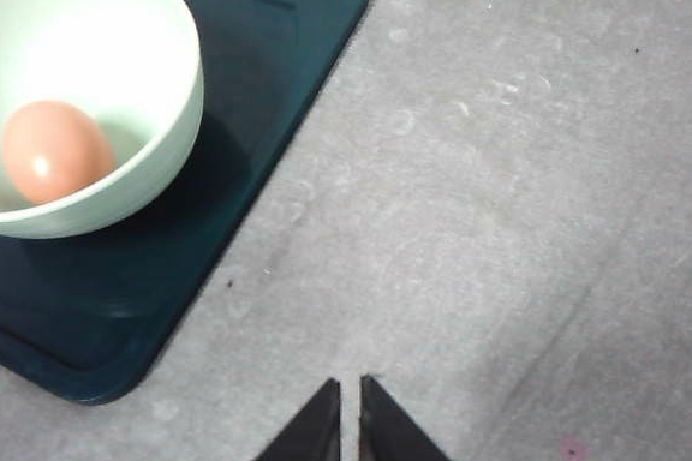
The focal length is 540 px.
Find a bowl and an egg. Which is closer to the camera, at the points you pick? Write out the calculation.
Bowl: pixel (159, 85), depth ≈ 25.6 cm
Egg: pixel (57, 151), depth ≈ 22.0 cm
Compare the depths: 22.0 < 25.6
Closer: egg
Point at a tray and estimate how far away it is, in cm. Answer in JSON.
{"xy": [99, 304], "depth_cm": 24.1}
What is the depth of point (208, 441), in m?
0.22
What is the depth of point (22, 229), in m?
0.20
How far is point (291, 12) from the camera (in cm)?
29.8
